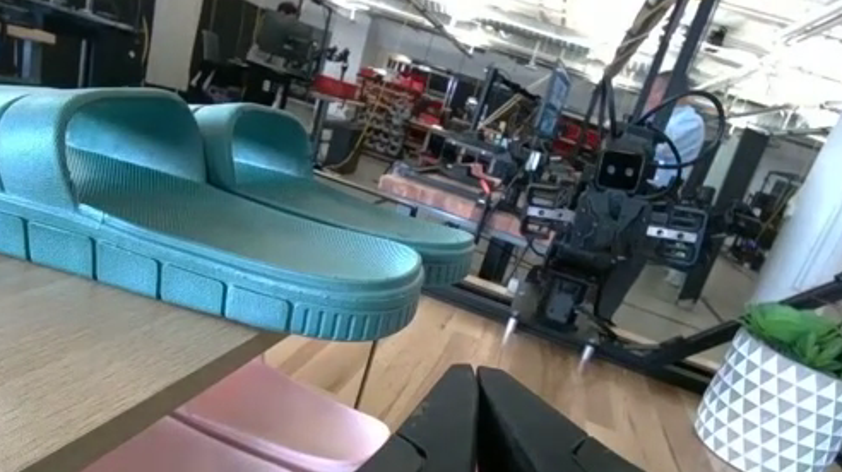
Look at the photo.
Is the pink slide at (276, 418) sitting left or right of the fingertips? Left
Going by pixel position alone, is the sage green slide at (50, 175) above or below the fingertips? Above
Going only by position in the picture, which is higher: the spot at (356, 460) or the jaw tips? The jaw tips
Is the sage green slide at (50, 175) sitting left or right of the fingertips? Left
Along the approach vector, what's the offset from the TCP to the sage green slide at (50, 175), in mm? 101 mm
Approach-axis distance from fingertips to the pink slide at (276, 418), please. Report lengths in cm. 23.0 cm
